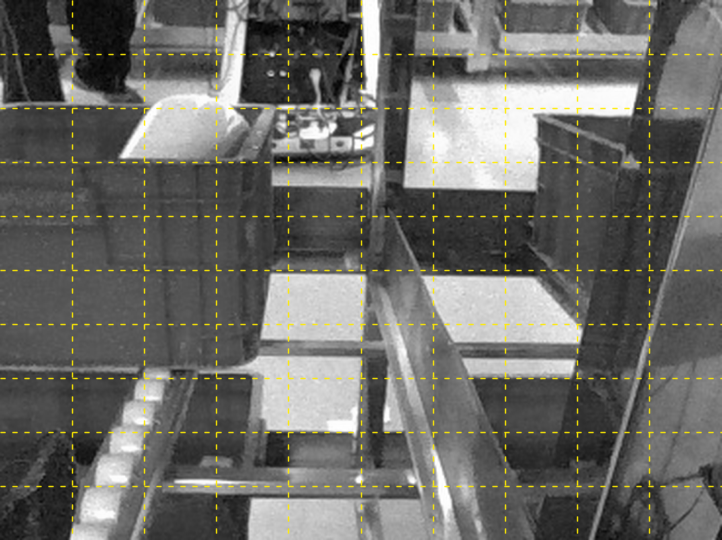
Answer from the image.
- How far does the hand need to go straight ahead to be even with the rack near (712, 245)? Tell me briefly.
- 8.1 cm ahead.
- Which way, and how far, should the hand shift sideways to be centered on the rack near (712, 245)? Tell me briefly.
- For the rack near (712, 245): 7.5 cm right.
